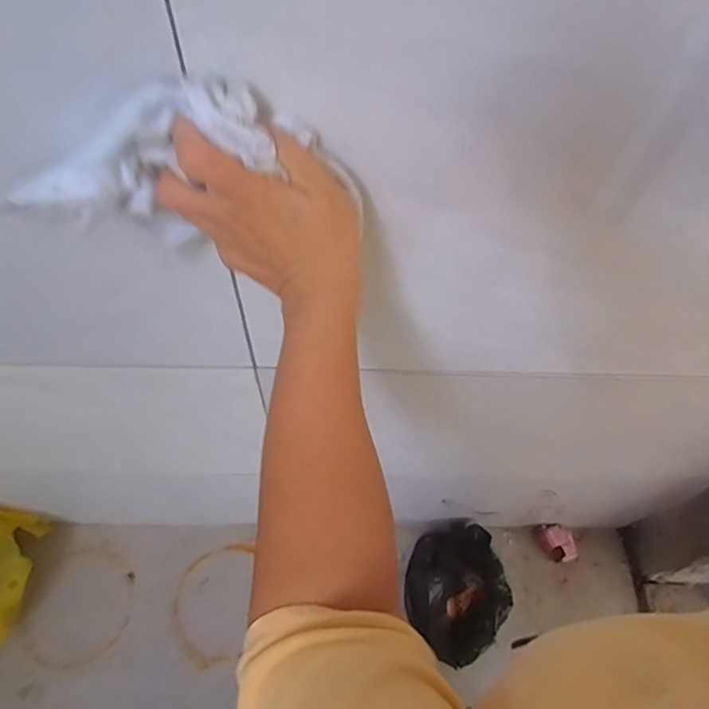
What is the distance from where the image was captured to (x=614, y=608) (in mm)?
1237

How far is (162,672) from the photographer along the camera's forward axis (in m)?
1.19

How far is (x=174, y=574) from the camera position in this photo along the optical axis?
1.31m

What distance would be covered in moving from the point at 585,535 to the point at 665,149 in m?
1.16

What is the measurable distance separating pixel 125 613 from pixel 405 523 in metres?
0.65

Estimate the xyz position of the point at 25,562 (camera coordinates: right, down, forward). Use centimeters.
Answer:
(-68.5, 43.2, 112.7)

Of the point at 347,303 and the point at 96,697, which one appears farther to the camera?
the point at 96,697

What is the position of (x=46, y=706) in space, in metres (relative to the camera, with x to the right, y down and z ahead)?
(-0.669, 0.764, 1.175)

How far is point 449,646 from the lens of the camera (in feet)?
3.64

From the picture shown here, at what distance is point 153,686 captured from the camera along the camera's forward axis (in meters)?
1.17

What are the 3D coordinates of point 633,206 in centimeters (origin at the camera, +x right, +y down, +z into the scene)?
(19.7, -10.4, 38.2)

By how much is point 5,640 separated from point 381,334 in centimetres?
107.7

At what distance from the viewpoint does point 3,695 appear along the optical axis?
1152 millimetres

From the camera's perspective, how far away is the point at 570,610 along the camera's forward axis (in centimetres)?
123.2

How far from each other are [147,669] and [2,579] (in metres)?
0.36

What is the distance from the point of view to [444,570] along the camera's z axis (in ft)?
3.89

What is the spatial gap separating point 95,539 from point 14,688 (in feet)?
1.11

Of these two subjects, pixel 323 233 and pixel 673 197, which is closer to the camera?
pixel 323 233

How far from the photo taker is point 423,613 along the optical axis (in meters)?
1.13

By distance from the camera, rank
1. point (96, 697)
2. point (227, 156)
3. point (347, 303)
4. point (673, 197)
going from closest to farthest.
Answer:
point (227, 156)
point (347, 303)
point (673, 197)
point (96, 697)

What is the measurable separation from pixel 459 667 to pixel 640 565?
1.622 feet

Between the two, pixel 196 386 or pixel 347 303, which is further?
pixel 196 386

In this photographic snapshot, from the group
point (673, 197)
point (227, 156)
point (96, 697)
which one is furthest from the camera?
point (96, 697)
